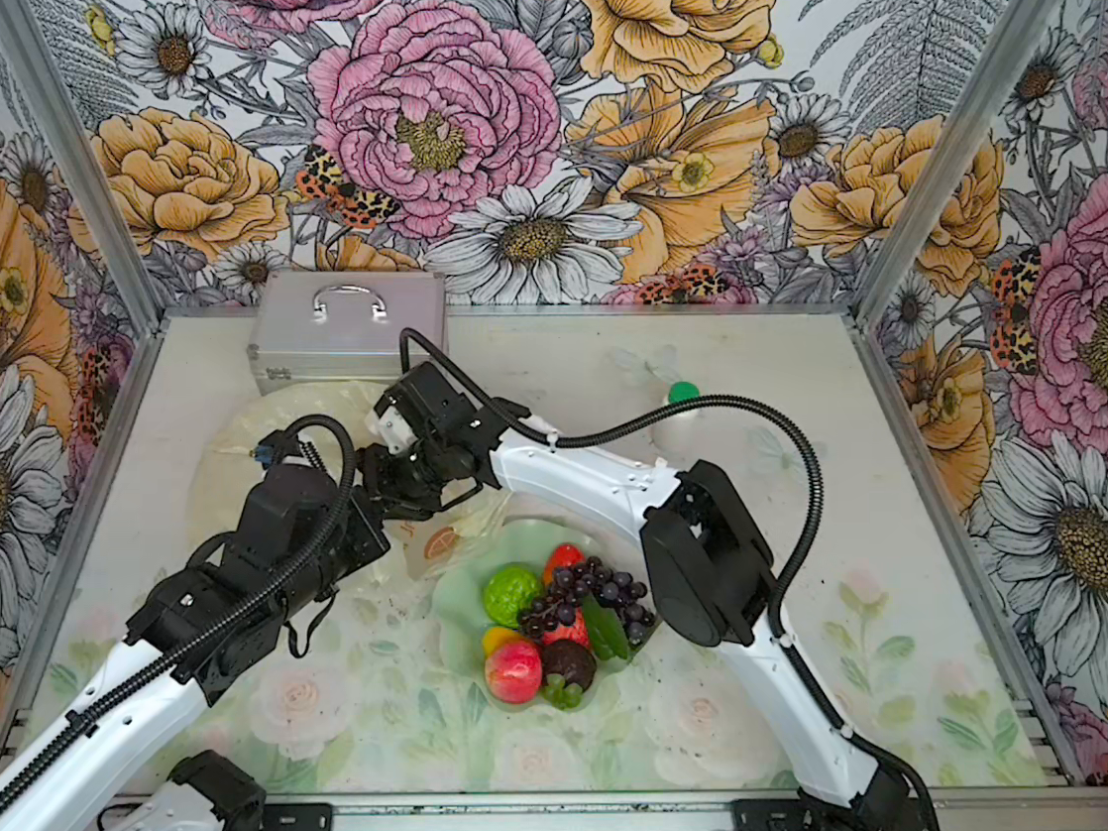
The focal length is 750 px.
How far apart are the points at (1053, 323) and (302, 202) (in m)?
0.992
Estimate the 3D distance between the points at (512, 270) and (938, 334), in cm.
64.6
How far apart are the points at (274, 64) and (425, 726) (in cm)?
82.4
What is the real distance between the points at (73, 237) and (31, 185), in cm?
10.9
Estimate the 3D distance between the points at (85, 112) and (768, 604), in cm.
102.7
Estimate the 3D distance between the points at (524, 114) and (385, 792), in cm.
84.3
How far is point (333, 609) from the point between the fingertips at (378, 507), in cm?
14.0
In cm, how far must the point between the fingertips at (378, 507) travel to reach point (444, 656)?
19.5
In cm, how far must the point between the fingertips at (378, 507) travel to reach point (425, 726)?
25.9
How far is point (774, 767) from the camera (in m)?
0.810
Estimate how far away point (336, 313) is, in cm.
102.1
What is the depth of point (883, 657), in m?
0.880
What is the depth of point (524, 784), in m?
0.791
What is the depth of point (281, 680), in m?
0.855
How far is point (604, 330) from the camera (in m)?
1.223
